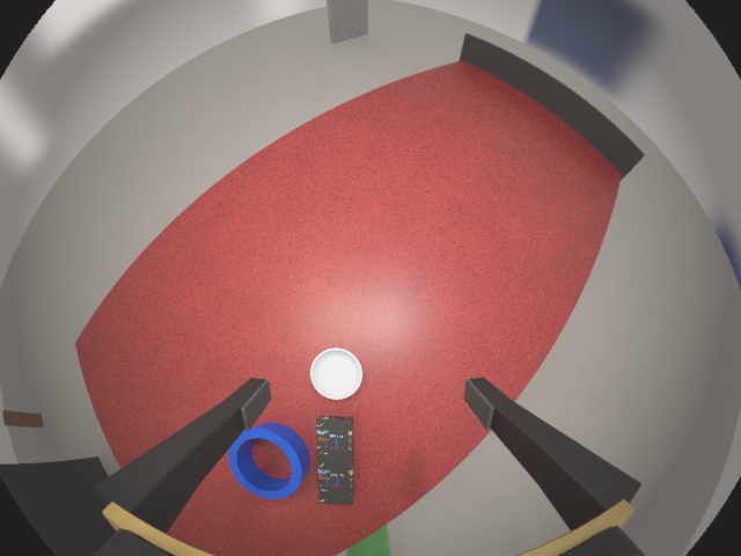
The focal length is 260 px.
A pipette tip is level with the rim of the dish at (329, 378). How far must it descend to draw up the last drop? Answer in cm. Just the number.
1.0
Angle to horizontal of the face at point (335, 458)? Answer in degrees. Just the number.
0
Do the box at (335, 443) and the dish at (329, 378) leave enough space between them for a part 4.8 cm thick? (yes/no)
No
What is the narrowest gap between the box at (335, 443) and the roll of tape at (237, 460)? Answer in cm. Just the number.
1.5
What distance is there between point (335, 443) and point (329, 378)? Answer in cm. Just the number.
8.8
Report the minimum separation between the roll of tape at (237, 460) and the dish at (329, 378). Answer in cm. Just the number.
7.0
